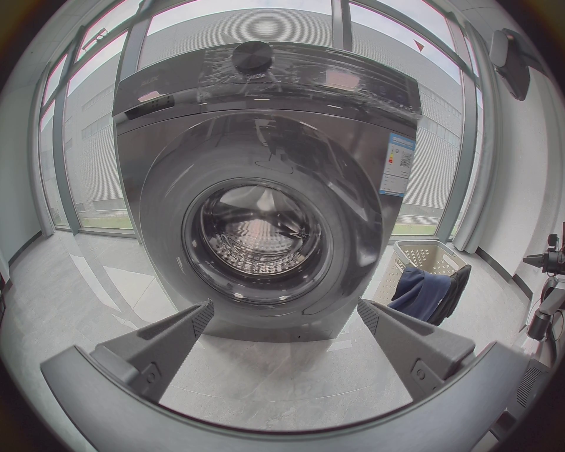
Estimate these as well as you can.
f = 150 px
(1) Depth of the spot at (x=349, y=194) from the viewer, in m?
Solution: 0.215 m.
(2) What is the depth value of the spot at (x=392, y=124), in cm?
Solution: 18.8 cm.
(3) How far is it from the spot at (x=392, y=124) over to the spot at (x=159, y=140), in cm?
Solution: 38.9 cm.
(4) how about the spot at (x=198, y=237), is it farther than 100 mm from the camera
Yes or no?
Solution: Yes.
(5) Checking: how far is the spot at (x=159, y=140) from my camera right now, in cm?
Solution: 19.5 cm.
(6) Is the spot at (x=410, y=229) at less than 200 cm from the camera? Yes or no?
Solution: Yes.
